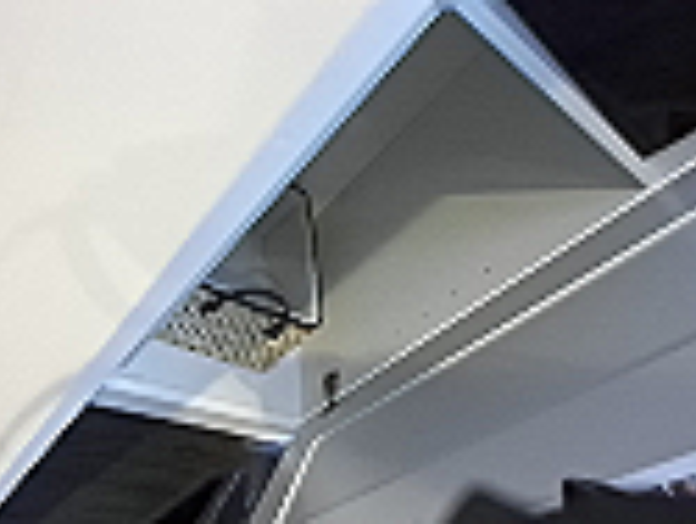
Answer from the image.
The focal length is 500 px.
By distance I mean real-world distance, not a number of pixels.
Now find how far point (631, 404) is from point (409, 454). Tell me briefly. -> The estimated distance from point (631, 404) to point (409, 454) is 26.9 centimeters.
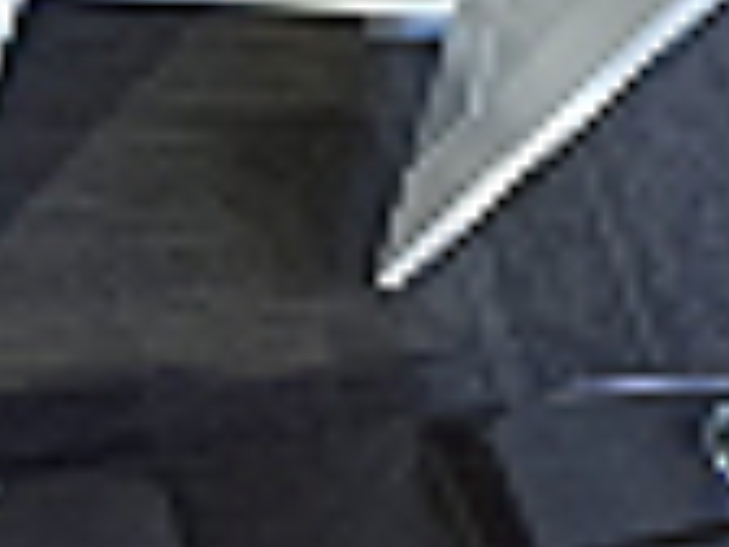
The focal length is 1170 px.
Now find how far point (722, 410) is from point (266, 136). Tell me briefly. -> The estimated distance from point (722, 410) to point (266, 136) is 48.0 centimeters.
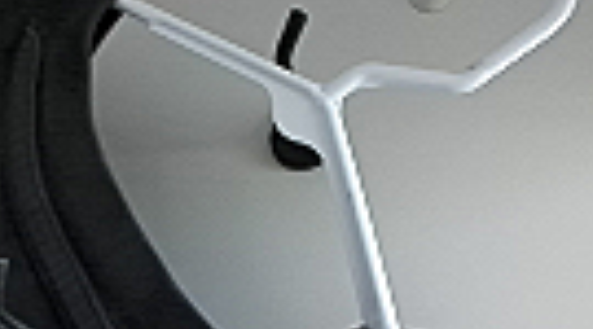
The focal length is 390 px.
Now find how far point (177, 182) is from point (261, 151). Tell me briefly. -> The estimated distance from point (177, 182) to point (261, 151) is 5.3 centimeters.
